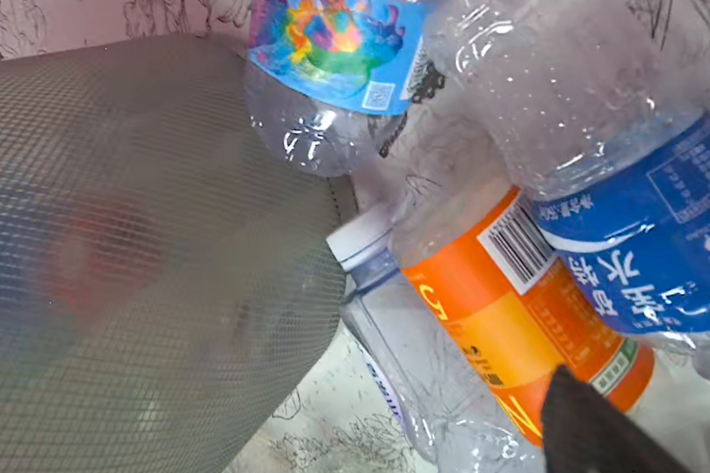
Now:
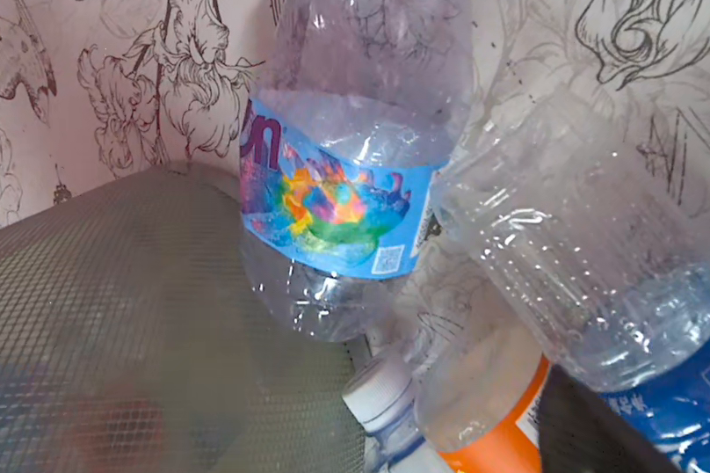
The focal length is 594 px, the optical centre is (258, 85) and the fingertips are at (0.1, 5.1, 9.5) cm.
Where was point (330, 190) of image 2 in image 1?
[330, 18]
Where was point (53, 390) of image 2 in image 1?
[62, 187]
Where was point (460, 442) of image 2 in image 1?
[423, 256]
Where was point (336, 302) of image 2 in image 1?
[328, 133]
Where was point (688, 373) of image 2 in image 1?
[635, 172]
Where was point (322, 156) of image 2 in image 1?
out of view
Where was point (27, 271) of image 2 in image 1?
[49, 82]
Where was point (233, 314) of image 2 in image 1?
[232, 151]
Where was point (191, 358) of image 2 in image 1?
[189, 184]
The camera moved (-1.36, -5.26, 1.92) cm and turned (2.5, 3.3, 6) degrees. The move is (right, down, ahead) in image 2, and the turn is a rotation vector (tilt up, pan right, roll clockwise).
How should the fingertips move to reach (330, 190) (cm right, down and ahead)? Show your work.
Same point in image 1: (330, 18)
Lens distortion: small, but non-square pixels can throw off triangulation
Depth by eye: about 22.2 cm
Right of the camera: about 2.7 cm
Down from the camera: about 3.6 cm
Offset = (right, down, depth) - fingertips = (2.7, 3.6, 22.2) - (0.1, 5.1, 9.5) = (2.6, -1.5, 12.7) cm
Would closing now pinch that exact spot? no
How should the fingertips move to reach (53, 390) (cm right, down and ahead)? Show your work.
Same point in image 1: (62, 187)
Lens distortion: small, but non-square pixels can throw off triangulation
Depth by eye: about 20.5 cm
Right of the camera: about -7.1 cm
Down from the camera: about 9.8 cm
Offset = (right, down, depth) - fingertips = (-7.1, 9.8, 20.5) - (0.1, 5.1, 9.5) = (-7.2, 4.7, 11.0) cm
Would closing now pinch that exact spot? no
